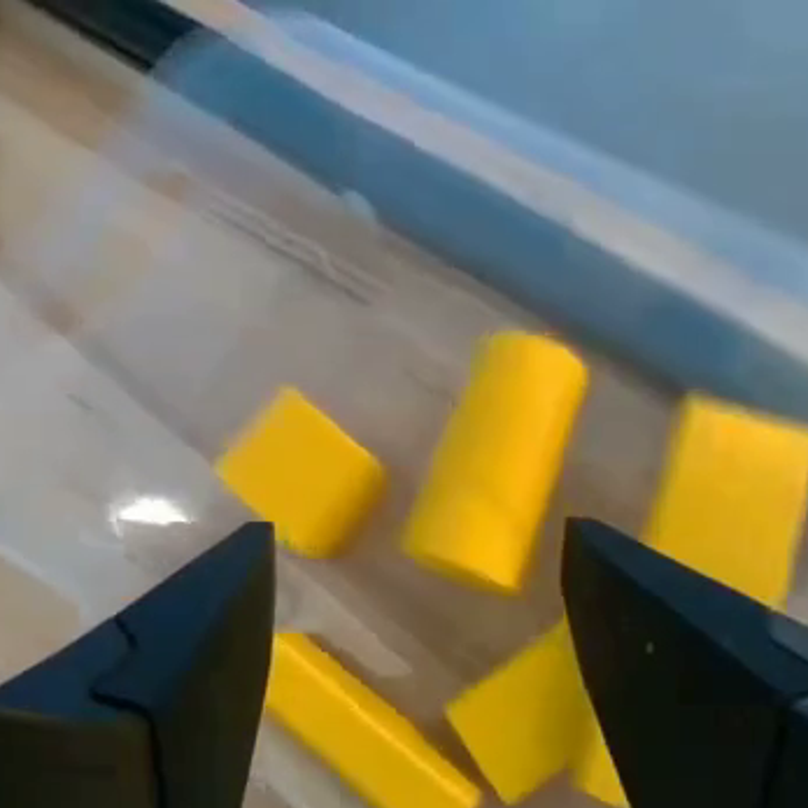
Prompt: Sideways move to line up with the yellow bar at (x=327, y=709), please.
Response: left by 1.7 cm

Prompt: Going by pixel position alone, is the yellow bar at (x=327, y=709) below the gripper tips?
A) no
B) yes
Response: B)

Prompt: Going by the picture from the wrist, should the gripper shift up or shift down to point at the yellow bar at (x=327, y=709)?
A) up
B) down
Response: B)

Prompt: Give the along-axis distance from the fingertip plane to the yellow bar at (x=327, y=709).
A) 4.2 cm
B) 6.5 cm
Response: A)

